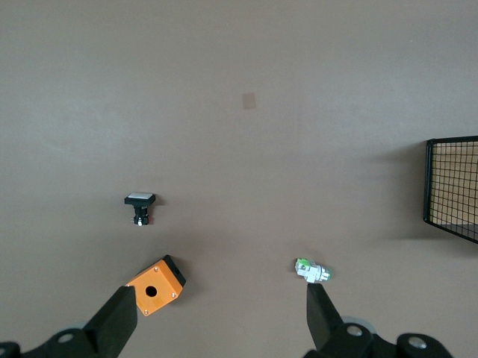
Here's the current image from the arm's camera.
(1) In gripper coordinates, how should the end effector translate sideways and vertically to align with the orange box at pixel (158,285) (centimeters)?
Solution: The sideways and vertical offset from the gripper's axis to the orange box at pixel (158,285) is 14.1 centimeters left and 15.7 centimeters down.
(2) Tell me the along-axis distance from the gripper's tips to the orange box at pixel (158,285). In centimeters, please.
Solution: The orange box at pixel (158,285) is 34.9 centimeters ahead.
